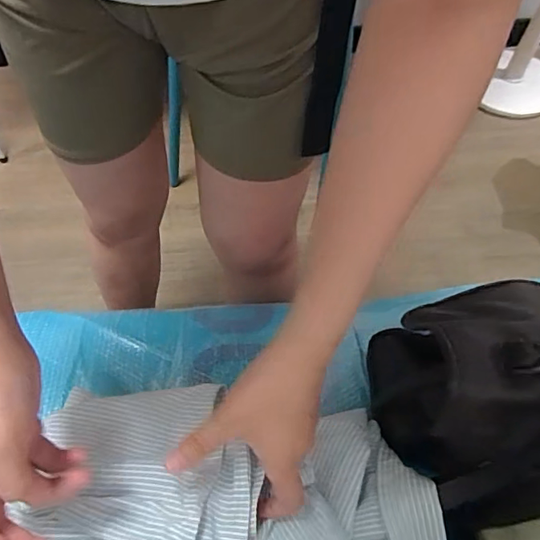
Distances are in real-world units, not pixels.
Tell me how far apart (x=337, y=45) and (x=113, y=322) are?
37.8 cm

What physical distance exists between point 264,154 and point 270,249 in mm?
168

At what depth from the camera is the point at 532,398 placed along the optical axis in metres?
0.340

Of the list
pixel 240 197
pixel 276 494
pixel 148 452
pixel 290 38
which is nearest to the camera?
pixel 276 494

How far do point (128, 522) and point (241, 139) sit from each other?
36.9 cm

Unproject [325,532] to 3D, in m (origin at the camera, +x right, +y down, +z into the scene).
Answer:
(0.041, 0.198, 0.354)

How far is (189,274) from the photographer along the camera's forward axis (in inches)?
44.23

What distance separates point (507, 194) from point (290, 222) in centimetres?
91.1

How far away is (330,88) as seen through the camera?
1.631ft

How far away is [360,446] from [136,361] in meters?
0.267

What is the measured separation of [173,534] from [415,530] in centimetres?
19.0

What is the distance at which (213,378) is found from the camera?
539 mm

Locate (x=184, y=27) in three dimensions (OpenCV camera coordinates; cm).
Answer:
(-7.9, -21.2, 46.3)

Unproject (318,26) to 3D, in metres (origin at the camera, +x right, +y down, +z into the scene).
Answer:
(0.037, -0.203, 0.456)

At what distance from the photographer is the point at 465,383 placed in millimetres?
340

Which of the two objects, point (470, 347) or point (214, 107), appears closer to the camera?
point (470, 347)

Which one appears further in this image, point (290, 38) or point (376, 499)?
point (290, 38)

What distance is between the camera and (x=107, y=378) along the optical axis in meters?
0.526

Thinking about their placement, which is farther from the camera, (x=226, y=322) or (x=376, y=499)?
(x=226, y=322)

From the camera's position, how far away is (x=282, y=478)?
1.080ft

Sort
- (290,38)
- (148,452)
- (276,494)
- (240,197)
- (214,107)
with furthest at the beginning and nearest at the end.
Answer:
1. (240,197)
2. (214,107)
3. (290,38)
4. (148,452)
5. (276,494)

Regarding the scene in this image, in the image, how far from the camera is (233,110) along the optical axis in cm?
50.3

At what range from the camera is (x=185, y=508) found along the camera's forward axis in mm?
331
